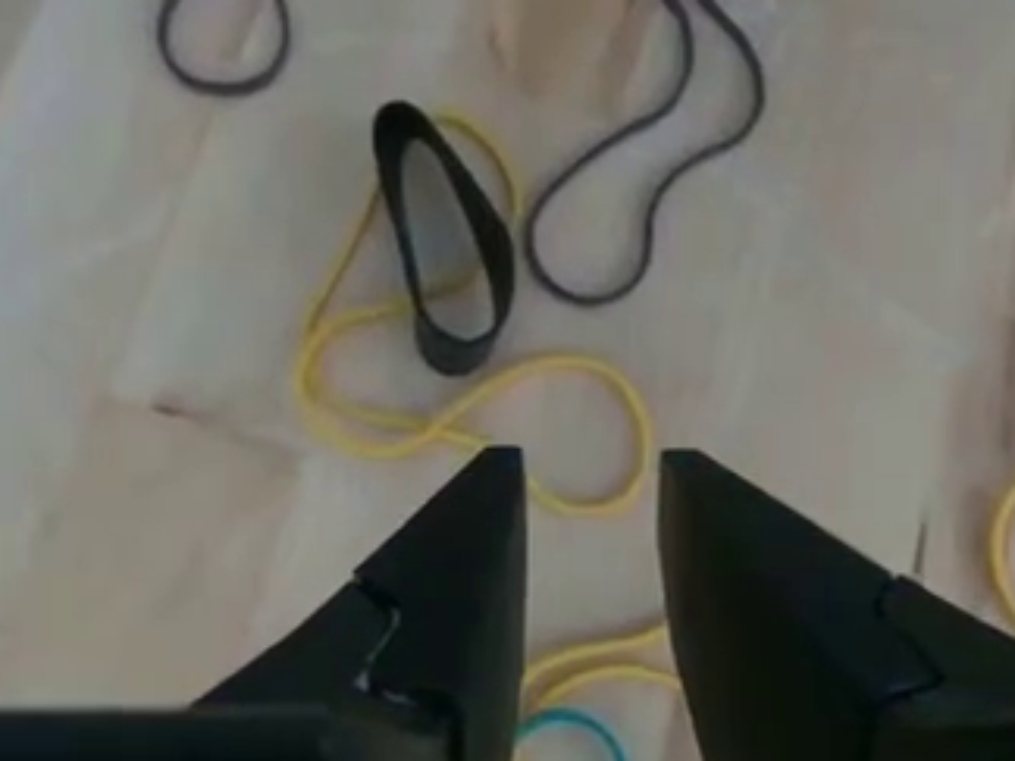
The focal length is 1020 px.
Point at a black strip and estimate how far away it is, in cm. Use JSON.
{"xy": [455, 352], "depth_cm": 21.2}
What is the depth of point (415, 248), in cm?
22.4
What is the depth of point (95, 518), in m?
0.205
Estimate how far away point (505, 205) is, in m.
0.228
